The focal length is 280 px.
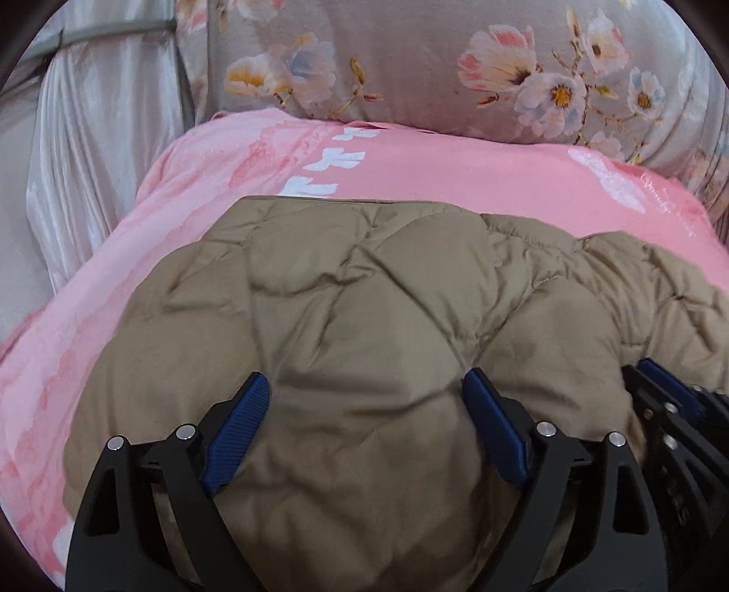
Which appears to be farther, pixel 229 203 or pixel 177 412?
pixel 229 203

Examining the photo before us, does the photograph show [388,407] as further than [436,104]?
No

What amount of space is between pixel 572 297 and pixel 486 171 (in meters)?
0.347

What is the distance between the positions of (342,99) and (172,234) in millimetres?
493

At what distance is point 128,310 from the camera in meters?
0.121

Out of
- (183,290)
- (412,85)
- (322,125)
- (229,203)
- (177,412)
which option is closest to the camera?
(177,412)

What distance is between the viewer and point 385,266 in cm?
14.8

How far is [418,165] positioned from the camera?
1.360 feet

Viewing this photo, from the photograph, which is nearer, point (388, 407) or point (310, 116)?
point (388, 407)

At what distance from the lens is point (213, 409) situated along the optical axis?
82 millimetres

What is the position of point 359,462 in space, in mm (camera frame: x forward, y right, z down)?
(91, -2, 61)

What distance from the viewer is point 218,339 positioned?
0.391 ft

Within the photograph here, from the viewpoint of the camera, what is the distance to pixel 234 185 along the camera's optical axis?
0.423 metres

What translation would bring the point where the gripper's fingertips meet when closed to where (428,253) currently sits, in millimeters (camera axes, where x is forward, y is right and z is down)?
(17, 35, -58)

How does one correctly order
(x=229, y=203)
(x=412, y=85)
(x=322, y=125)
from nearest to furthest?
(x=229, y=203) < (x=412, y=85) < (x=322, y=125)

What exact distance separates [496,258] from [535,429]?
3.96 inches

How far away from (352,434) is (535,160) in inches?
21.92

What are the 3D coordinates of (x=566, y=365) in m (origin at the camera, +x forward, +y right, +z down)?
(0.097, 0.088, 0.030)

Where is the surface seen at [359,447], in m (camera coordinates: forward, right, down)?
(0.096, -0.002, 0.057)

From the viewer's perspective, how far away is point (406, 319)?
0.127m

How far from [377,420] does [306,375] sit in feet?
0.118

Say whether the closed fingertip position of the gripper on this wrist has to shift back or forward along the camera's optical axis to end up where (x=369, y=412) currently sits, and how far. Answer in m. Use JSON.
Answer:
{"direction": "back", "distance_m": 0.026}

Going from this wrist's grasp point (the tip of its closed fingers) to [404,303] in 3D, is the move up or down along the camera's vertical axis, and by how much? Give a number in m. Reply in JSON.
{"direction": "up", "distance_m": 0.031}

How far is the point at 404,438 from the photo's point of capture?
0.315 feet

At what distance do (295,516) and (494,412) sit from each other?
0.079 meters

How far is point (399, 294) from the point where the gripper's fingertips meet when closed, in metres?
0.040

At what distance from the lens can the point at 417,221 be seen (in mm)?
169
